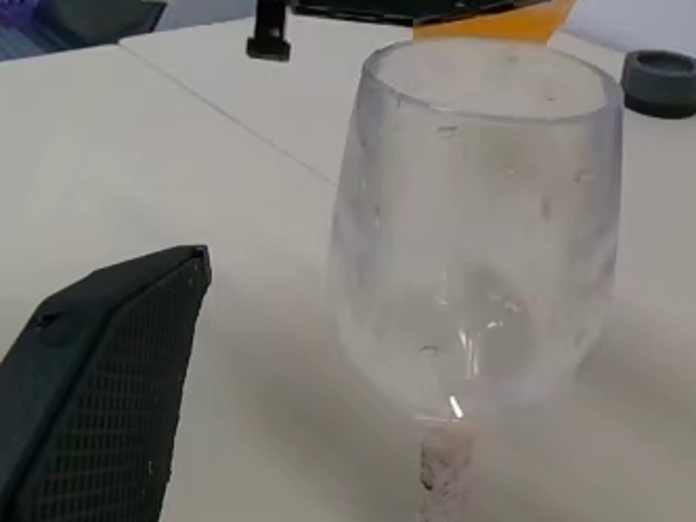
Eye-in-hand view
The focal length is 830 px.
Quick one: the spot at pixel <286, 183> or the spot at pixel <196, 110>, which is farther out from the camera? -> the spot at pixel <196, 110>
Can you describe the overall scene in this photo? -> A clear, empty wine glass stands on a pale tabletop, with a black gripper finger at the left. Behind it are an orange object, a dark round object at the right and another black part at the top.
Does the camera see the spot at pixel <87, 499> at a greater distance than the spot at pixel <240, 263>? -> no
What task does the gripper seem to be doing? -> Reaching to grasp a wine glass
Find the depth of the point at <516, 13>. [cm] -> ~21.9 cm
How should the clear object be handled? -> Grip it gently and keep it upright, since it could tip over or break.
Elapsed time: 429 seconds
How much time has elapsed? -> The elapsed time is 429 seconds.
